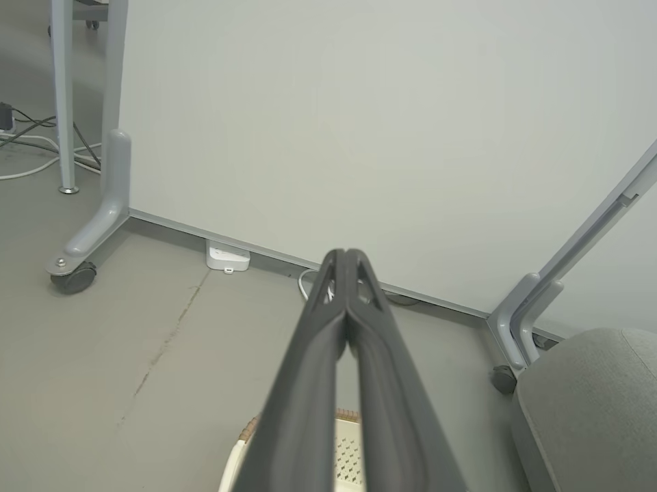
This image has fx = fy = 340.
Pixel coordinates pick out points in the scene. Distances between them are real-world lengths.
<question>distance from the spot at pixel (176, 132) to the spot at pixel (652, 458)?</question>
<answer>around 89.2 cm</answer>
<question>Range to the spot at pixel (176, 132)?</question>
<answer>around 63.9 cm</answer>
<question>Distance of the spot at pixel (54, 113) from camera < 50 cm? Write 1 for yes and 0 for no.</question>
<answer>0</answer>
